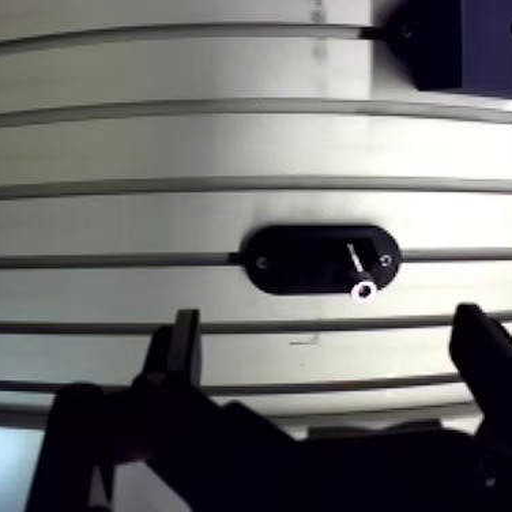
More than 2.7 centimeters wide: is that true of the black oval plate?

Yes.

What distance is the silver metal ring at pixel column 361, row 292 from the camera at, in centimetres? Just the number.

30.2

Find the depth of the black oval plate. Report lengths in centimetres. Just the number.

33.6

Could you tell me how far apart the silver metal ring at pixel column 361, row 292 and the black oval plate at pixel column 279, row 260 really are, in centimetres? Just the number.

6.0

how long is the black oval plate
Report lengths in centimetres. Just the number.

10.5

